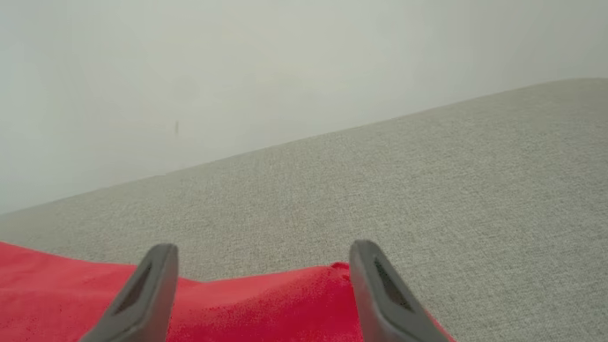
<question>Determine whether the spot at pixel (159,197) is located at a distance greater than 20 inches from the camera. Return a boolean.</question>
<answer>false</answer>
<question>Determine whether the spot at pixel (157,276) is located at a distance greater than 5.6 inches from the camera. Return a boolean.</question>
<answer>false</answer>
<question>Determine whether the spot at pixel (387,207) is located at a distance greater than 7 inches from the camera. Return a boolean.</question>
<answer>true</answer>
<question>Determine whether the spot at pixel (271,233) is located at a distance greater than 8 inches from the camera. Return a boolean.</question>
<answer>true</answer>
